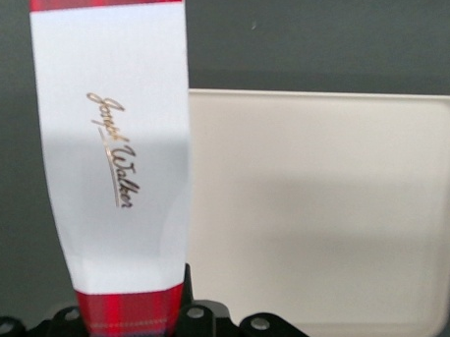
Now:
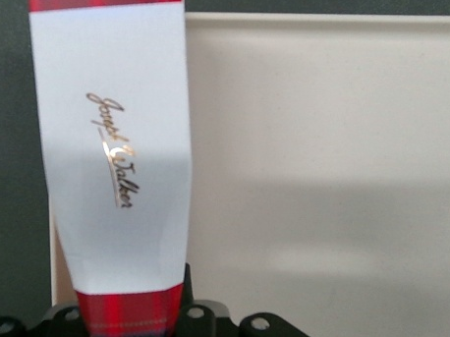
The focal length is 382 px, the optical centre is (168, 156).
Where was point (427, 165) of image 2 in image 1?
[270, 163]
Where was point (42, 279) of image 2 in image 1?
hidden
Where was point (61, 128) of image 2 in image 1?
moved
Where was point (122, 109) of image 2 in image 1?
moved
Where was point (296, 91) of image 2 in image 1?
[205, 127]
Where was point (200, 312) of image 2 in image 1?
on the gripper
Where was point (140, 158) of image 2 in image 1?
moved
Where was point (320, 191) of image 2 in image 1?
[218, 176]
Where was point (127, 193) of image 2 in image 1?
moved
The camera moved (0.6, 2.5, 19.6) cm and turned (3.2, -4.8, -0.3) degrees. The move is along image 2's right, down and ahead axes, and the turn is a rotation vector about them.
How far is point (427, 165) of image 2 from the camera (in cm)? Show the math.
In image 1: (270, 163)
Lens distortion: small
Without the rotation = (270, 163) rotated by (-3.2, 4.8, 0.3) degrees = (305, 186)
Parallax in x = 305 - 427 = -122 px
Pixels from centre = 305 - 168 = 137 px
Depth = (focal length * move right - pixels from centre * move ahead) / parallax = (382 * 0.6 - 137 * 19.6) / (-122) = (229.2 - 2685.2) / (-122) = -2456 / (-122) = 20.1 cm
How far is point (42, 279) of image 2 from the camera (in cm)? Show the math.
In image 1: hidden, so can't triangulate
Depth ~ 21.1 cm
